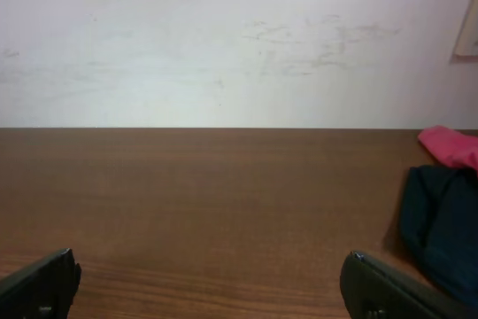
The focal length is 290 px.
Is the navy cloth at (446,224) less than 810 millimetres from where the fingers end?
yes
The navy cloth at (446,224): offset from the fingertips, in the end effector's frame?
249 millimetres right / 117 millimetres down / 174 millimetres forward
